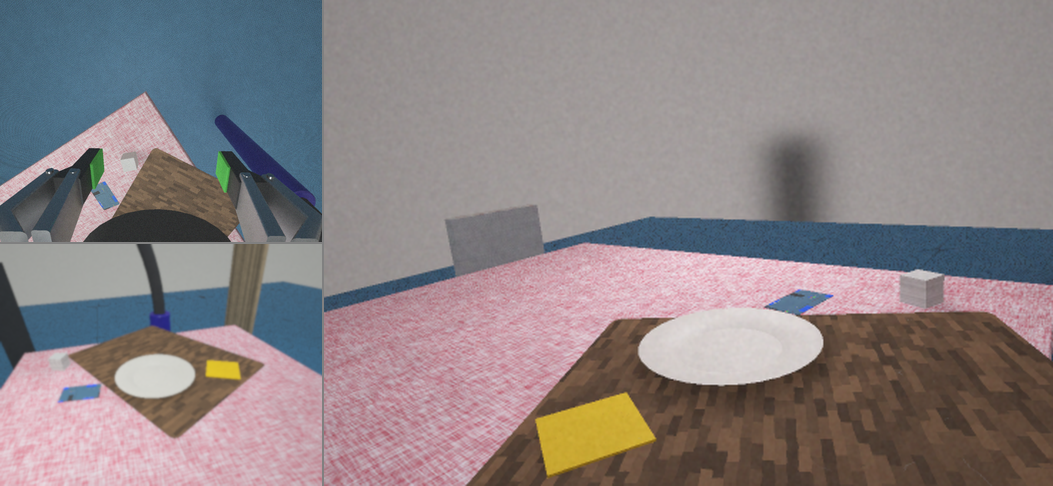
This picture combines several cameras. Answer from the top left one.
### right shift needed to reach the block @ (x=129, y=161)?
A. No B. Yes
A

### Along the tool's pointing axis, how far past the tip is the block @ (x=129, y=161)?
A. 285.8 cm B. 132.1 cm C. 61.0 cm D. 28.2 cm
D

